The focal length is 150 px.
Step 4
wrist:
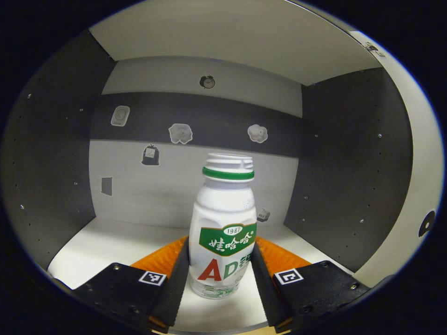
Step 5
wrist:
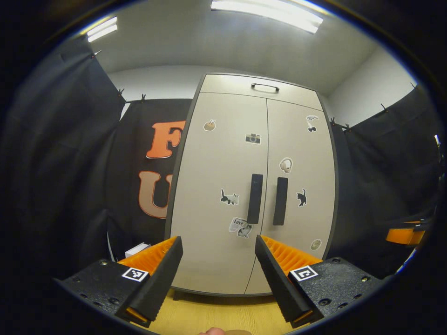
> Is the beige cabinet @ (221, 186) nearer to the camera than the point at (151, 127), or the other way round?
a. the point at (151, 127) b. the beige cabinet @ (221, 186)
b. the beige cabinet @ (221, 186)
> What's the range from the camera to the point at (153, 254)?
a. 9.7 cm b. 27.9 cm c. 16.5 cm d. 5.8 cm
a. 9.7 cm
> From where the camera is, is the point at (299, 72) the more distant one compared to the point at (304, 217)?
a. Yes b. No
a. Yes
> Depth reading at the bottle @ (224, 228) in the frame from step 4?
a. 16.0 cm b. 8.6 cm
b. 8.6 cm
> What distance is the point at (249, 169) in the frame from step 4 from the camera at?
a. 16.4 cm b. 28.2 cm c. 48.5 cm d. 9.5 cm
d. 9.5 cm
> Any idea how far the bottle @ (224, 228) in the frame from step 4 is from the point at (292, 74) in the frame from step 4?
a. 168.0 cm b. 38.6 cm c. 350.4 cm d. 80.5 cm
b. 38.6 cm
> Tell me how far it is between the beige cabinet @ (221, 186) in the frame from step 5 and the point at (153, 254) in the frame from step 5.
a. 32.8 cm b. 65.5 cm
a. 32.8 cm
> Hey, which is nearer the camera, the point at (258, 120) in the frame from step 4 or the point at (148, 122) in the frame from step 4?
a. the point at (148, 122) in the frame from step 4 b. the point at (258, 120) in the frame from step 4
a. the point at (148, 122) in the frame from step 4
